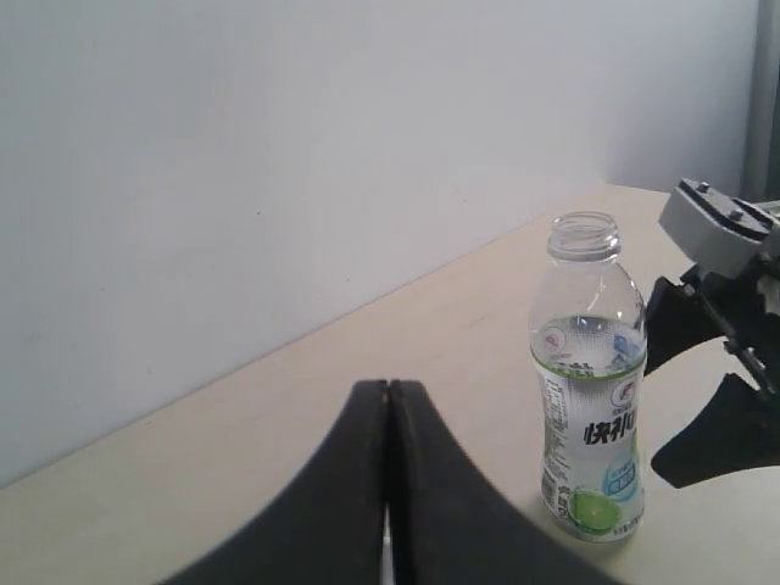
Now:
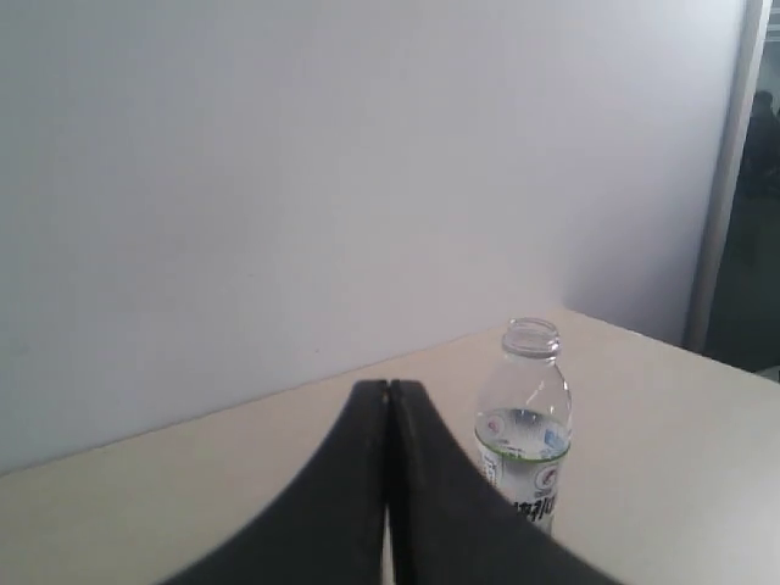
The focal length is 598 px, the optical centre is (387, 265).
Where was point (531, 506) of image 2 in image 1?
[610, 424]
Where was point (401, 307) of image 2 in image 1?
[429, 218]
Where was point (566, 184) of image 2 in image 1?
[591, 44]
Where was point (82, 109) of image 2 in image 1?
[17, 62]
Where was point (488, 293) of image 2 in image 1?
[521, 184]
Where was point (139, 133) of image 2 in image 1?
[90, 78]
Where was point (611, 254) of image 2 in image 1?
[652, 114]
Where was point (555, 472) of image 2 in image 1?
[632, 384]
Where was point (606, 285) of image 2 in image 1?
[650, 150]
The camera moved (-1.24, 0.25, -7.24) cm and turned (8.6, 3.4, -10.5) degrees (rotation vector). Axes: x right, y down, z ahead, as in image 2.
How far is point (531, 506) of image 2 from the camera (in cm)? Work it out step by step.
In image 1: (610, 424)
Lens distortion: small
Corrected for the turn = (610, 424) rotated by (-8.6, -3.4, 10.5) degrees = (540, 557)
Shift in y = 557 − 506 = 51 px
Pixels from centre = 557 − 265 = 292 px
Depth = (focal length × move down − pixels from centre × move ahead) / shift = (598 × 0.25 − 292 × (-7.24)) / 51 = (149.5 − (-2114.08)) / 51 = 2263.58 / 51 = 44.4 cm
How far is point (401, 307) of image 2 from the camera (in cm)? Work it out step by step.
In image 1: (429, 218)
Lens distortion: small
Corrected for the turn = (429, 218) rotated by (-8.6, -3.4, 10.5) degrees = (393, 313)
Shift in x = 393 − 401 = -8 px, too small to triangulate
Depth ≈ 88.8 cm
